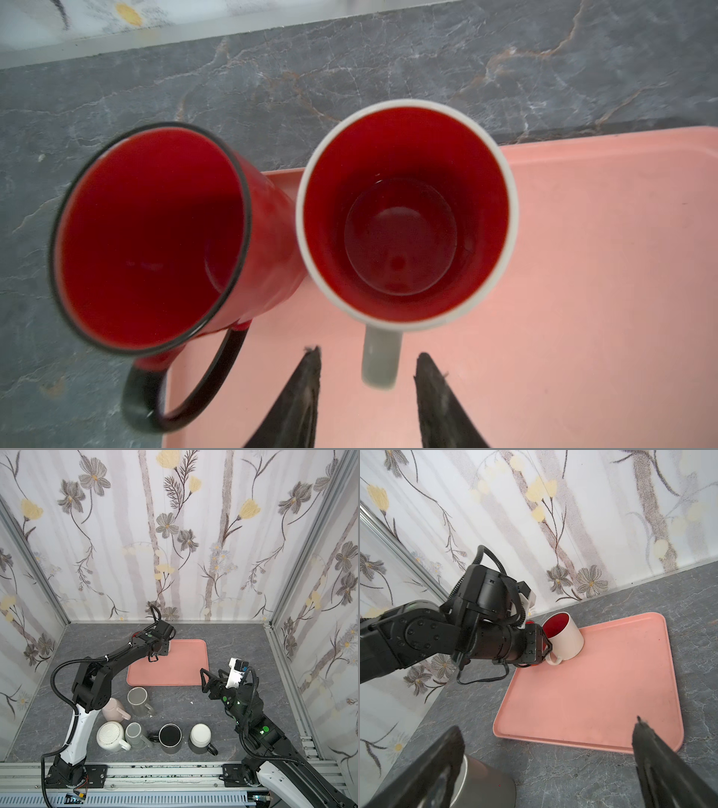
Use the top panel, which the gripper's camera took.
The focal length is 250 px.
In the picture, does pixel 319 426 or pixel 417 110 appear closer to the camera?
pixel 417 110

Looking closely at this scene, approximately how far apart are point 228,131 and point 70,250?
0.429 ft

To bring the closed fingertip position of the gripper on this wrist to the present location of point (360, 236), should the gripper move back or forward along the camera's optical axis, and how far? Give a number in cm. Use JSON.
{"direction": "forward", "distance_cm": 8.1}

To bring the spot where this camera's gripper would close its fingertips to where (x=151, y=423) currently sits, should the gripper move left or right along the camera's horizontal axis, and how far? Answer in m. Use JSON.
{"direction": "left", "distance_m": 0.084}

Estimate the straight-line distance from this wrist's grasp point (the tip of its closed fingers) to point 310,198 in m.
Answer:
0.07

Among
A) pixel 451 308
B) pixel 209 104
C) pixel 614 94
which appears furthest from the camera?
pixel 209 104

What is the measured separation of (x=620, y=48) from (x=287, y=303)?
30.0 centimetres

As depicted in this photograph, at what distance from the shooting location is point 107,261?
0.381ft

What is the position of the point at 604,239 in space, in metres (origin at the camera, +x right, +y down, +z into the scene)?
(0.152, 0.011, 0.160)

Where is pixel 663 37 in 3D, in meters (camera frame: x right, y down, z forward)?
(0.218, -0.127, 0.184)

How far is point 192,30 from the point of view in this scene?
252 millimetres

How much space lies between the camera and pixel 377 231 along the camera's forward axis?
0.17 meters

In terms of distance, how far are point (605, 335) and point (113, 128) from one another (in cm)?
40.1

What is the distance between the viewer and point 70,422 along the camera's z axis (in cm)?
18.1

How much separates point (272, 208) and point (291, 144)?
101 millimetres

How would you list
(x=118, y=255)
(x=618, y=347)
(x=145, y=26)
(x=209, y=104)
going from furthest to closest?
1. (x=145, y=26)
2. (x=209, y=104)
3. (x=618, y=347)
4. (x=118, y=255)

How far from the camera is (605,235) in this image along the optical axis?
161 millimetres

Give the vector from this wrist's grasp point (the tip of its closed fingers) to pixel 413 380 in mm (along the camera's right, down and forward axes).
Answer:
(29, 43, 64)

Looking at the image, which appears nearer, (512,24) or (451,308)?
(451,308)

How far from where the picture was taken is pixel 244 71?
0.711 feet

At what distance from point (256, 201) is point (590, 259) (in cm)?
19.7

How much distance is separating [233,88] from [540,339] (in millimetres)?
289

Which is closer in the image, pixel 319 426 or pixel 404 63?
pixel 319 426

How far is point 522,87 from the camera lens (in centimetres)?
18.8

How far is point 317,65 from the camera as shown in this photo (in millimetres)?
210

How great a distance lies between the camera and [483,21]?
20.1 cm

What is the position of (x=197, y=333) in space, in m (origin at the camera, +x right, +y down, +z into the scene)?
(-0.062, 0.038, 0.091)
